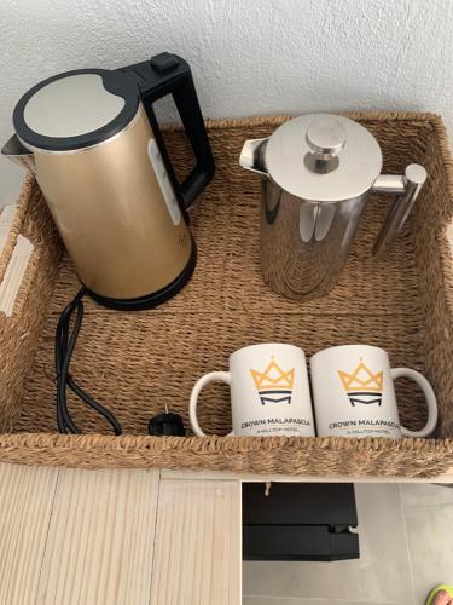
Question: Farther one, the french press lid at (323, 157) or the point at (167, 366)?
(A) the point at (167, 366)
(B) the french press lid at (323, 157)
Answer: A

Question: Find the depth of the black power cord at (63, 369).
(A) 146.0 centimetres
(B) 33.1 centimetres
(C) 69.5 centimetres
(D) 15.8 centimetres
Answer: C

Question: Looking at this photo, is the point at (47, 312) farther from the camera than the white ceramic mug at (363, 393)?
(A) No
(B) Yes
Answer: B

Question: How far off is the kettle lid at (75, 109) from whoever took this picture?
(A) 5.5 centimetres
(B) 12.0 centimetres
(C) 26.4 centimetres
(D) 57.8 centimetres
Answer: D

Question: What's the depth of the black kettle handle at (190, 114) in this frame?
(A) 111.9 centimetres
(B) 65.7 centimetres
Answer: B

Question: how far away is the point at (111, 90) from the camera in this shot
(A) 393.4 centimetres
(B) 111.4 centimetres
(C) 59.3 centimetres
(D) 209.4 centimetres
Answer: C

